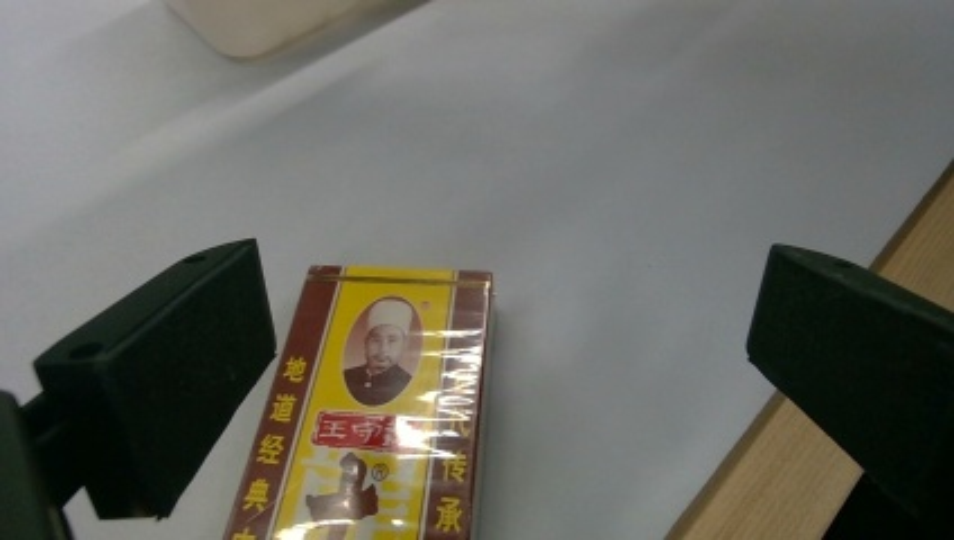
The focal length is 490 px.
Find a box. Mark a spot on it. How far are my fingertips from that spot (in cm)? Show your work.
Where the fingertips would meet: pixel (520, 278), depth ≈ 11.2 cm
Box: pixel (365, 455), depth ≈ 12.1 cm
Ahead = object depth - fingertip depth = 12.1 - 11.2 = 0.9 cm
Right of the fingertips ≈ -3.8 cm
Down from the fingertips ≈ 4.4 cm
Total distance = sqrt(ahead^2 + right^2 + down^2) = sqrt(0.9^2 + (-3.8)^2 + 4.4^2) = 5.9 cm
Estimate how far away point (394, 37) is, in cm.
26.4
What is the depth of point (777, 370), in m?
0.085
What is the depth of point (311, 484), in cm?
11.8
